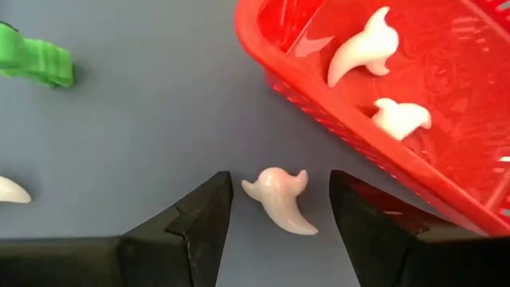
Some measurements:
If the green trinket at pixel column 36, row 59 were shoved to the left across the picture, would it head toward the middle or the edge?
A) the middle B) the edge
-> B
Would someone who claims the green trinket at pixel column 36, row 59 lies left of the image centre be mistaken?
A) no B) yes
-> A
